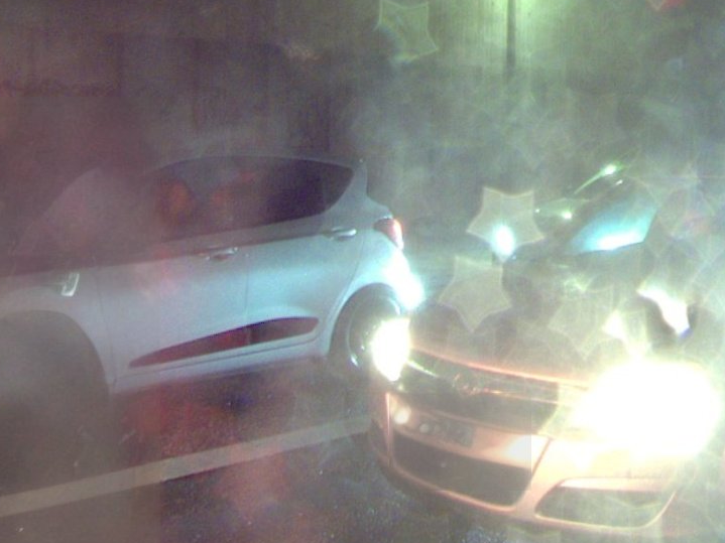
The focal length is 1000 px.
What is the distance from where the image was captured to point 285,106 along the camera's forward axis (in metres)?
13.5

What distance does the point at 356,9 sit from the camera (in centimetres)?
1406

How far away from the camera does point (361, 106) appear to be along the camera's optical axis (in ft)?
47.0

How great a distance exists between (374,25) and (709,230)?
9.63m

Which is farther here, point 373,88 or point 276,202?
point 373,88

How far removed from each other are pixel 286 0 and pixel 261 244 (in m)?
8.12

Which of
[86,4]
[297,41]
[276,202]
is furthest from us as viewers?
[297,41]

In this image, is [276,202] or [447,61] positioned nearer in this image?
[276,202]

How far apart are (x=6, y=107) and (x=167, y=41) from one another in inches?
85.8

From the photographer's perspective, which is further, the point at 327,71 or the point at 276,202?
the point at 327,71

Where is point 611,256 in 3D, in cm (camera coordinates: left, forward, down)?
(-129, 518, -8)

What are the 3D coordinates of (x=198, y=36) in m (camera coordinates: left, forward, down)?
(2.08, 12.45, -2.85)

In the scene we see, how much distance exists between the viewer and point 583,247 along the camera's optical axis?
4779mm

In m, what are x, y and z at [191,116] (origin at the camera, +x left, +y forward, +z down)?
(2.15, 12.54, -1.89)

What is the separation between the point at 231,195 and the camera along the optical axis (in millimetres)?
5879

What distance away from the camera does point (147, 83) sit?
1213 centimetres

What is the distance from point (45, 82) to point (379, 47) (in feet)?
16.6

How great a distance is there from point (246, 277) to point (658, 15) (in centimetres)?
1545

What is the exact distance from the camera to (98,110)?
38.5ft

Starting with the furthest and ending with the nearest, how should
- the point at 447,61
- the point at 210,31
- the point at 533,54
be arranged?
the point at 533,54, the point at 447,61, the point at 210,31

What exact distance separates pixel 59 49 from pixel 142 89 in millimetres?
1099

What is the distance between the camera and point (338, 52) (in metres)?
14.0

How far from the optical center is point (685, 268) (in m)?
5.01
